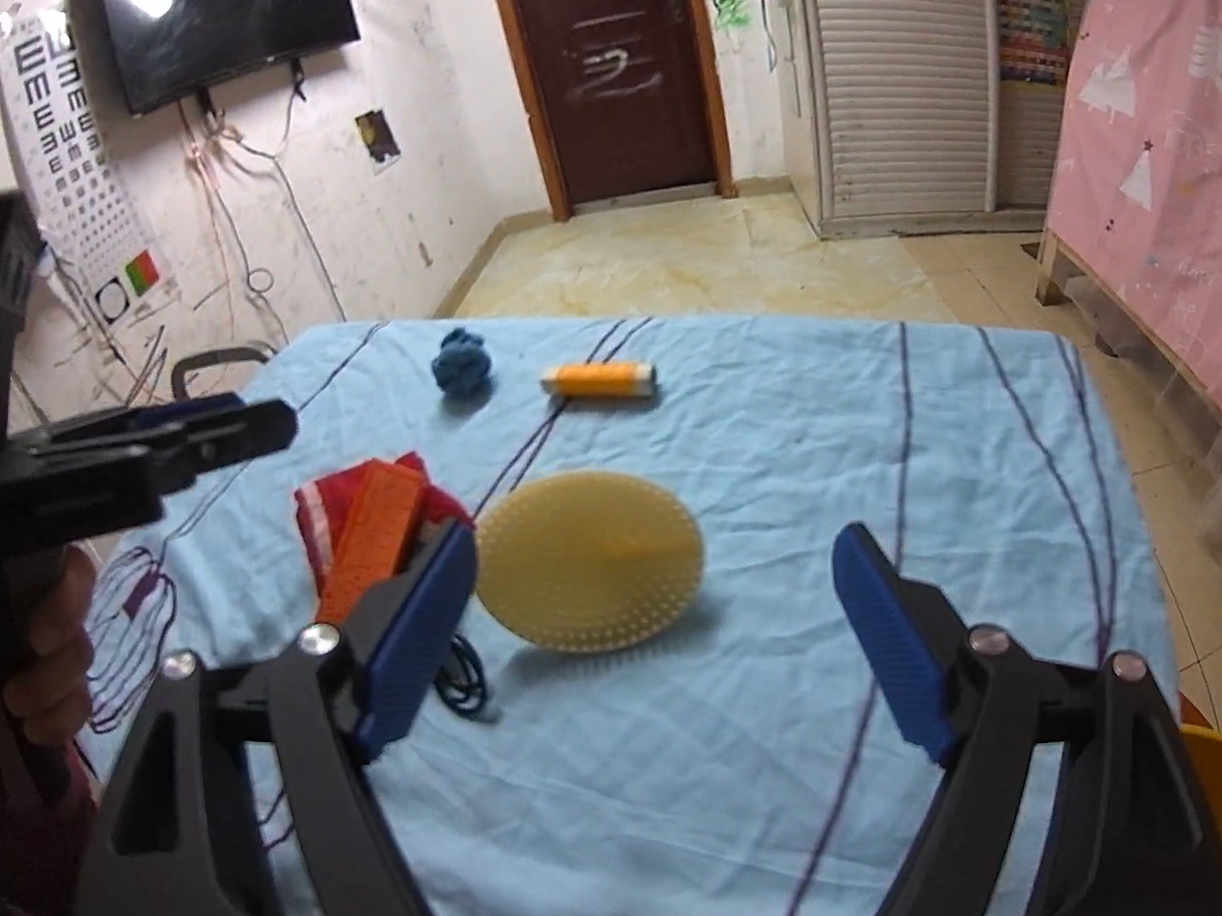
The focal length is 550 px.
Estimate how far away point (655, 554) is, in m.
0.174
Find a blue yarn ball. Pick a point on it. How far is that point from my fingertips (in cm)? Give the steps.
Where the fingertips would meet: at (657, 544), depth ~ 12.9 cm
Blue yarn ball: at (459, 369), depth ~ 28.7 cm
Ahead = object depth - fingertip depth = 28.7 - 12.9 = 15.8 cm
Right of the fingertips ~ -10.8 cm
Down from the fingertips ~ -5.0 cm
Straight-line distance = sqrt(ahead**2 + right**2 + down**2) = sqrt(15.8**2 + (-10.8)**2 + (-5.0)**2) = 19.8 cm
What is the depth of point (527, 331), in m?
0.336
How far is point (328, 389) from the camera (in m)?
0.335
